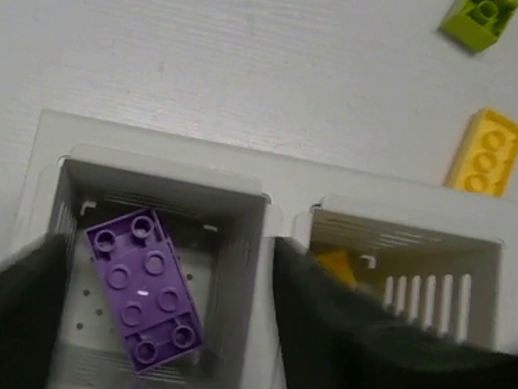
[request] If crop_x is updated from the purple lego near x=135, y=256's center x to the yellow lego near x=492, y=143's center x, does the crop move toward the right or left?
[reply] Right
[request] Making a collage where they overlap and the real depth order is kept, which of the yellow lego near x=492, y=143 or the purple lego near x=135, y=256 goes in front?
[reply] The purple lego
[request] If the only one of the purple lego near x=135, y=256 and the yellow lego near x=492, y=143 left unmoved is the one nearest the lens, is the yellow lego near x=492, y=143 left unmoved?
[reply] No
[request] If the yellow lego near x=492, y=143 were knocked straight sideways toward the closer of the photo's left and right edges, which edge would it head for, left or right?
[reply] Right
